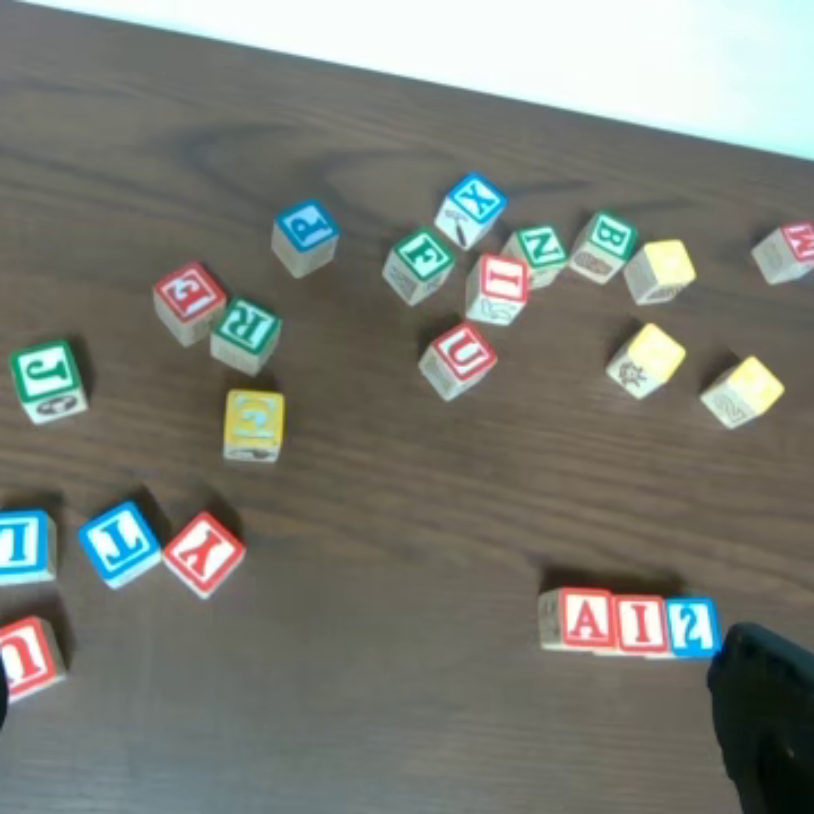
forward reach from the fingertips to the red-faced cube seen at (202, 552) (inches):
8.8
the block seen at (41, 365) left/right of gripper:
left
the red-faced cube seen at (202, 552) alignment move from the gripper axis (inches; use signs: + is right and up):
[-2.9, -6.0]
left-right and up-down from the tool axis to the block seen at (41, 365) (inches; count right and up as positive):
[-6.3, -3.0]
